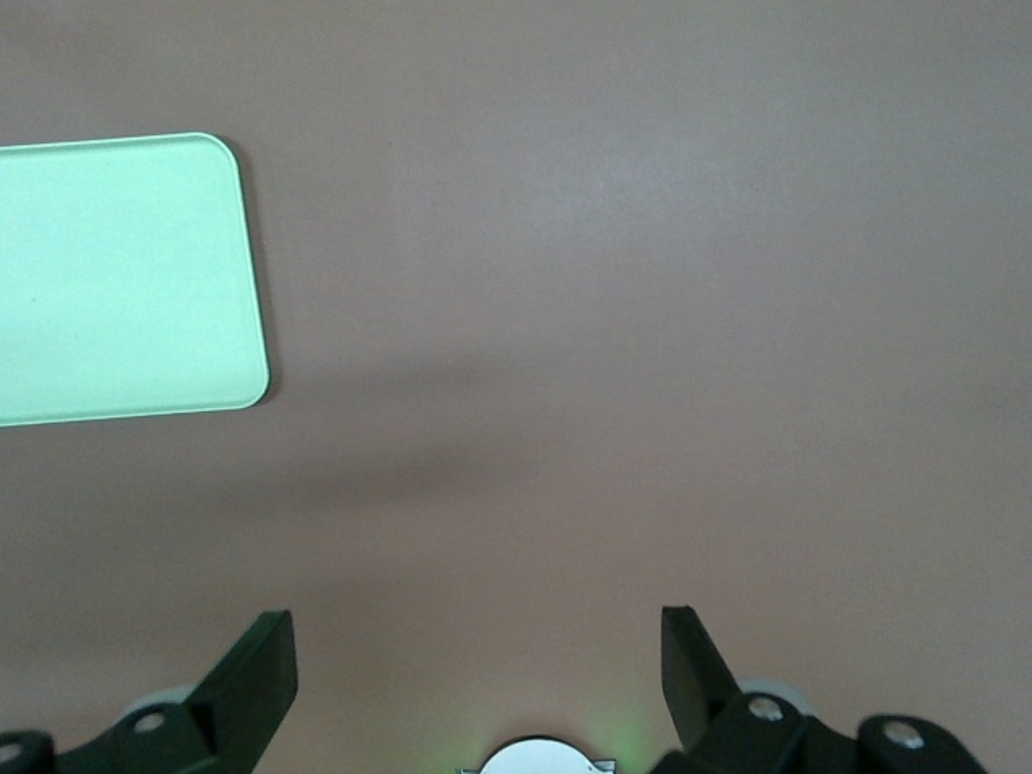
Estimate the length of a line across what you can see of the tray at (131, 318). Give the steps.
Physical size ≈ 26.9 cm
Edges: (115, 138), (135, 415)
Apparent size = √((135 − 115)² + (415 − 138)²) = 278 px
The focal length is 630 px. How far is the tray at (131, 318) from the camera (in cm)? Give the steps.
Depth = focal length × physical size / apparent size = 630 × 26.9 / 278 = 61.0 cm
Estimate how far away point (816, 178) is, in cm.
59.7
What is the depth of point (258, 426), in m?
0.643
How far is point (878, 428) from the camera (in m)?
0.645
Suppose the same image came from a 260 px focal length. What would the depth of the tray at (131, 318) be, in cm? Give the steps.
Depth = focal length × physical size / apparent size = 260 × 26.9 / 278 = 25.2 cm
